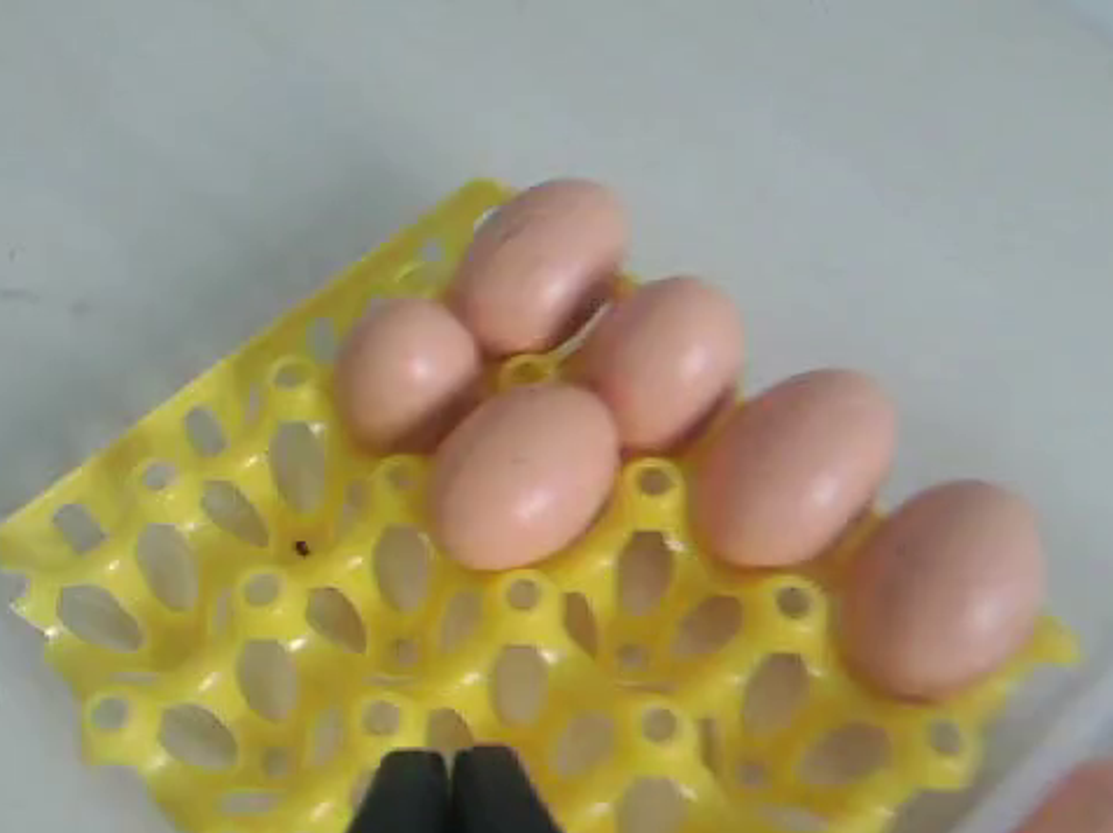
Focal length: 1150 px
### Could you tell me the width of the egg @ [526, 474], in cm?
5.1cm

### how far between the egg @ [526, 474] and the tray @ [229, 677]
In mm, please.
90mm

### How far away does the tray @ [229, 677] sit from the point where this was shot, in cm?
29.0cm

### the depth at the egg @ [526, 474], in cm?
27.8cm

